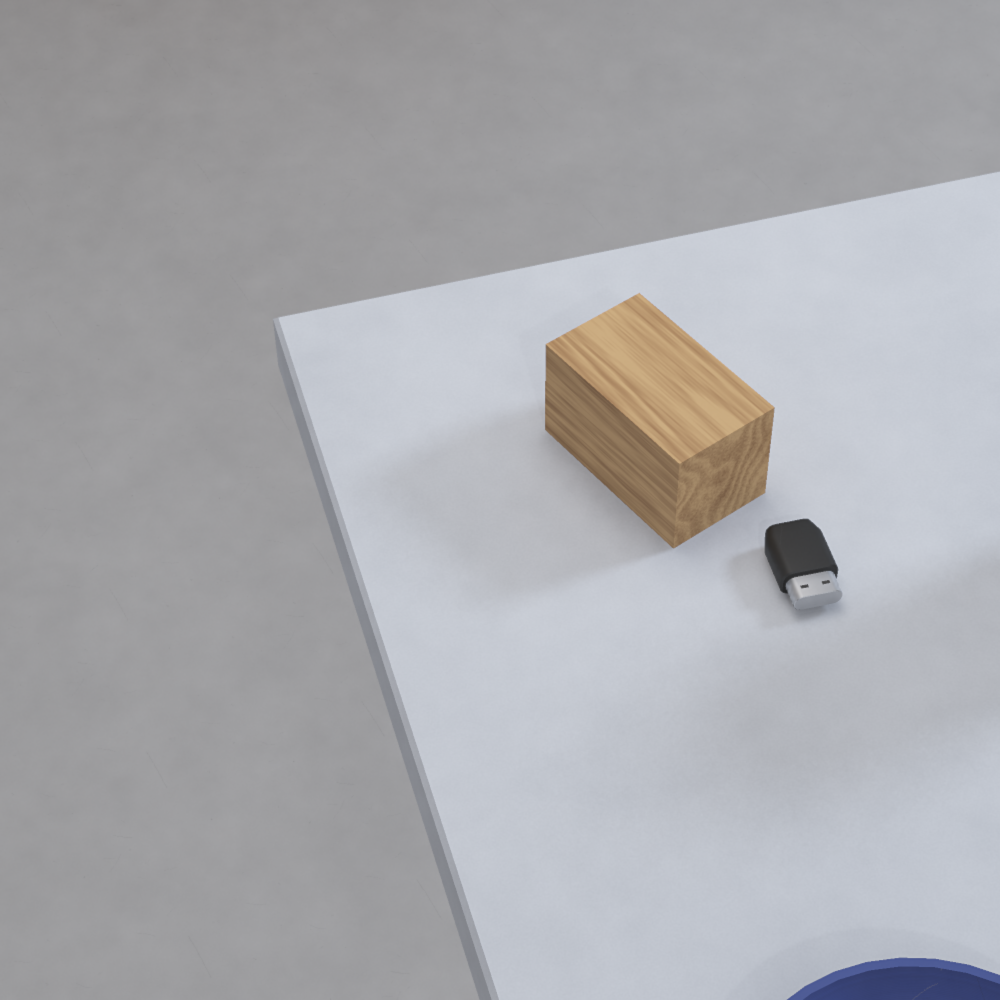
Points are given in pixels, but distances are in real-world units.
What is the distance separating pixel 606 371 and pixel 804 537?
93 mm

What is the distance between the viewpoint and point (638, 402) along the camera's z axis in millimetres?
839

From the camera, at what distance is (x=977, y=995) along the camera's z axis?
70.4 cm

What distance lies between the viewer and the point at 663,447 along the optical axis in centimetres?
82.4

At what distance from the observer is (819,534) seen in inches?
33.13

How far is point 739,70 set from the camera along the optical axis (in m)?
2.461

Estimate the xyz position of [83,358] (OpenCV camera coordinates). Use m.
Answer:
(-0.388, -0.132, 2.184)

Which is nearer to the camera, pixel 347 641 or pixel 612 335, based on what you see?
pixel 612 335

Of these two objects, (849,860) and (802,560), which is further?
(802,560)

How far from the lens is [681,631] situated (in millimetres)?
827

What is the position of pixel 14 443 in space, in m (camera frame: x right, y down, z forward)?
(-0.437, -0.051, 2.112)

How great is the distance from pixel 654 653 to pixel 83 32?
72.92 inches

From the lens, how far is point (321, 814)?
1.842 meters

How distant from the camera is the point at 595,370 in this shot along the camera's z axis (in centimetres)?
85.0

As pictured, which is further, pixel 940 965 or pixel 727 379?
pixel 727 379

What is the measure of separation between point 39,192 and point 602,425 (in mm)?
1594

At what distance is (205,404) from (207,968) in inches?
23.18
